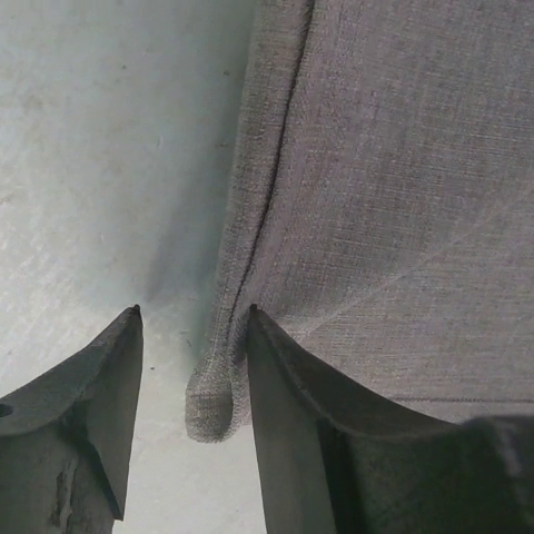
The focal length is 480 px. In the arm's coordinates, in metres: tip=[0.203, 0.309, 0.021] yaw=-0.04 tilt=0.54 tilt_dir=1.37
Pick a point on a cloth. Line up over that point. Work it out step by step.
Cloth: at (445, 239)
Spot straight below the gripper: (190, 302)
Gap right in the picture ≈ 0.087 m
Gap up in the picture ≈ 0.021 m
Picture right, in the arm's axes = (cos(yaw), sin(yaw)) = (cos(-0.04), sin(-0.04)) = (0.999, -0.040)
Picture up, in the arm's axes = (-sin(yaw), cos(yaw)) = (0.040, 0.999)
Move = gap right × picture right + gap up × picture up = 0.087 × (0.999, -0.040) + 0.021 × (0.040, 0.999) = (0.088, 0.017) m
Target = tip + move = (0.203, 0.309) + (0.088, 0.017) = (0.291, 0.326) m
Length of the move = √(0.088² + 0.017²) = 0.090 m
Lined up already (within 0.02 m)? 0.090 ≥ 0.02, so no
